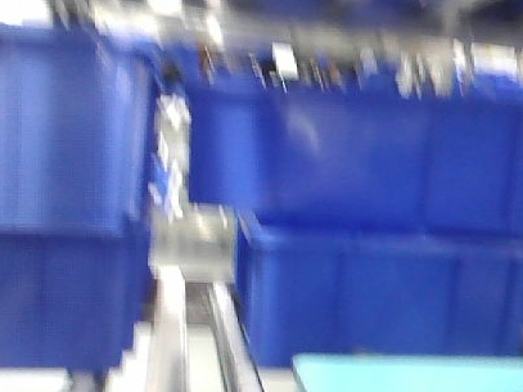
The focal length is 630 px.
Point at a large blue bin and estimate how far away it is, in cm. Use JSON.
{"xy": [300, 156], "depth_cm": 75.0}
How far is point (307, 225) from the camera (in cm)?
77.2
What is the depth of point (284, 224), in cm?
76.4
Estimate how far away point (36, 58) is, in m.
0.516
